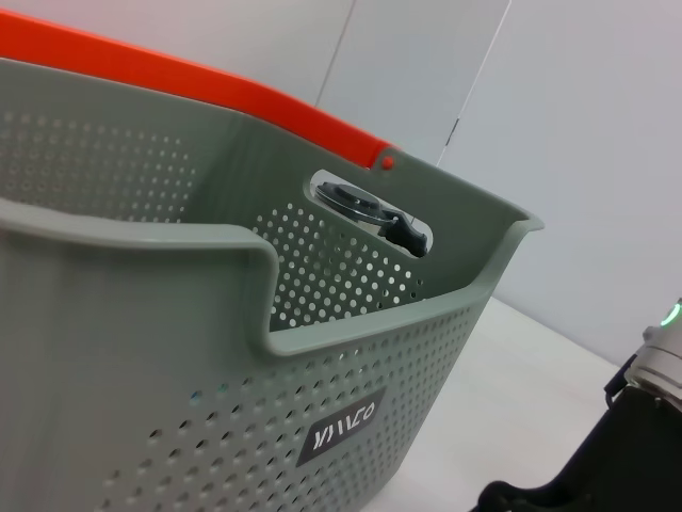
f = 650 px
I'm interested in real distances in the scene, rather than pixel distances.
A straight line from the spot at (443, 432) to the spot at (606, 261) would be 46cm long.
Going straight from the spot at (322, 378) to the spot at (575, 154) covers 74cm.
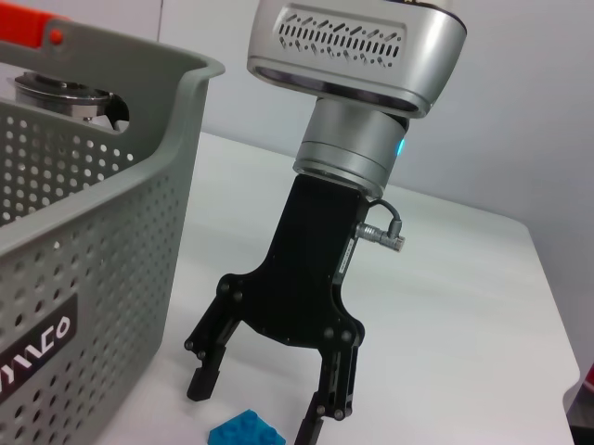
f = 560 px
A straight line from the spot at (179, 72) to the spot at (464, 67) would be 55cm long.
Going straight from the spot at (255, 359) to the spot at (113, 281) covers 16cm.
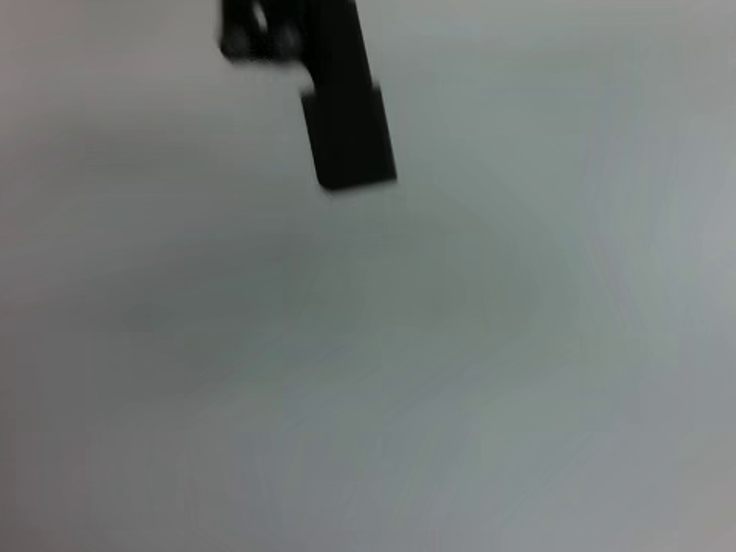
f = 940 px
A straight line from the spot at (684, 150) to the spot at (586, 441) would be 11cm long.
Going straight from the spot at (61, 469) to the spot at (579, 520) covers 14cm.
